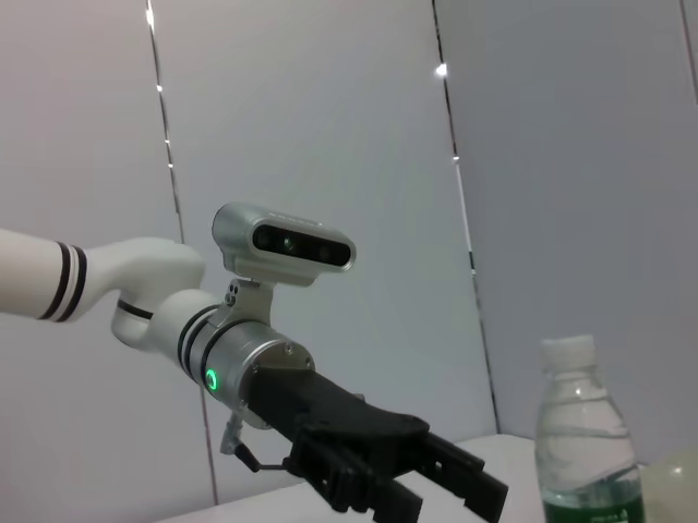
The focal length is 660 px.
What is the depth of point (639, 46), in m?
0.63
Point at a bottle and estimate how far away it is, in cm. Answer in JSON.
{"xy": [589, 451], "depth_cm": 38.4}
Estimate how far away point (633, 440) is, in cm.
70.9
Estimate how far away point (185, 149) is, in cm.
83.4
